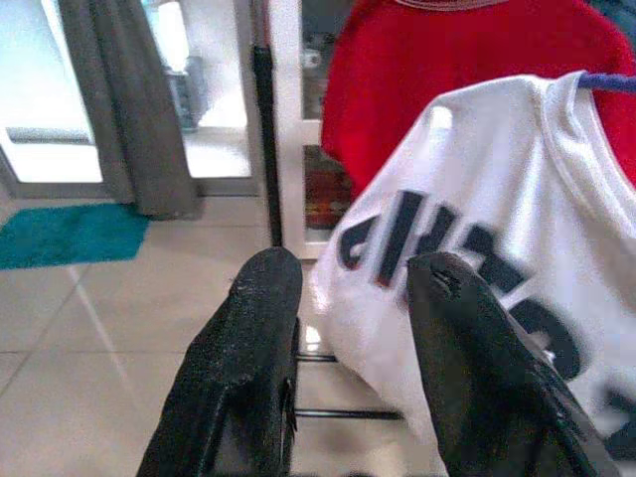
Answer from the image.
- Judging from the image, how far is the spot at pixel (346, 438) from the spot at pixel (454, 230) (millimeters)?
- 681 mm
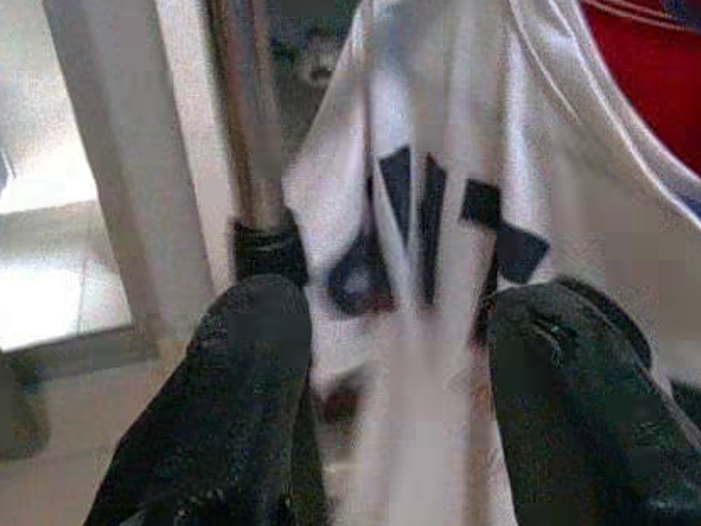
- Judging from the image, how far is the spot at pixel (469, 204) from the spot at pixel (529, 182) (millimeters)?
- 46 mm
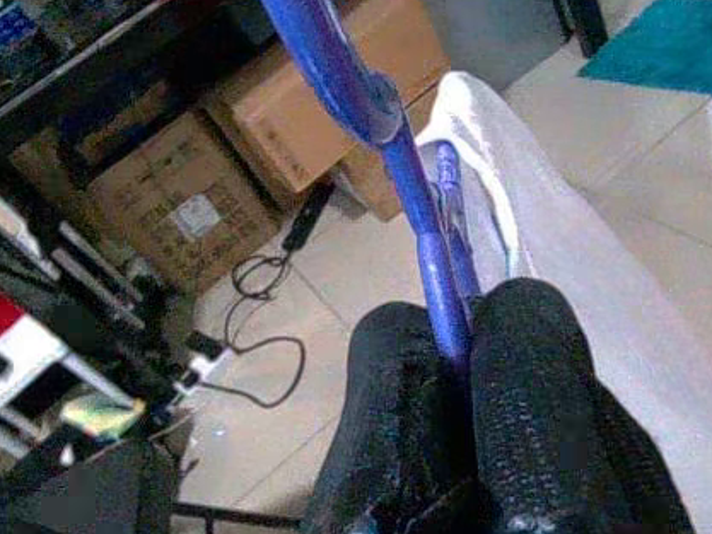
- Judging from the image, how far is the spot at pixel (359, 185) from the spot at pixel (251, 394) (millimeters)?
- 517 mm
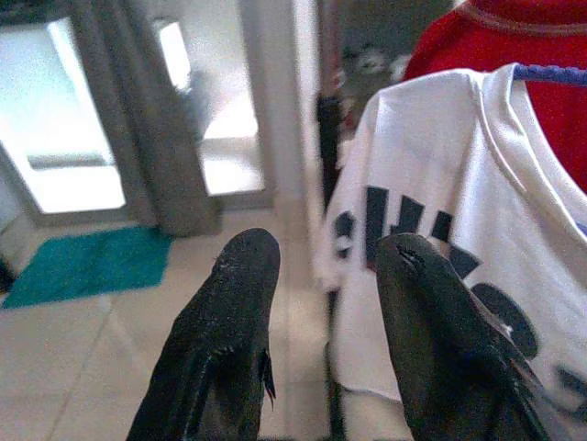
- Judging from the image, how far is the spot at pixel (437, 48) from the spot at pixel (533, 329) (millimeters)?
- 312 mm
